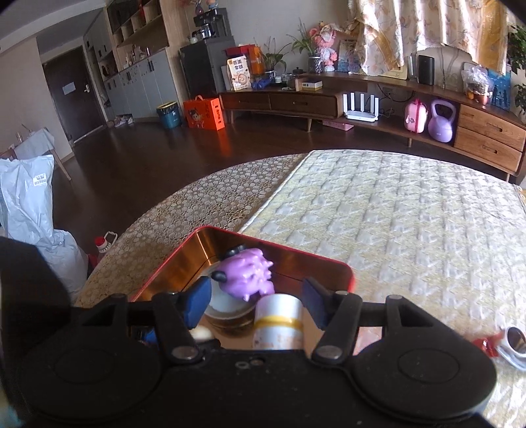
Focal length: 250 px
Is the purple spiky toy less wide than 64 mm? Return JSON.
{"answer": true}

Relative to the white cup at x=278, y=324, how far left/right, up/down and forward/back is the purple spiky toy at x=243, y=274, using the camera's directions? Give it in mm. Use signs: + is left and up and forward. Return JSON.
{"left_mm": 29, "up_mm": 38, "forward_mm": 23}

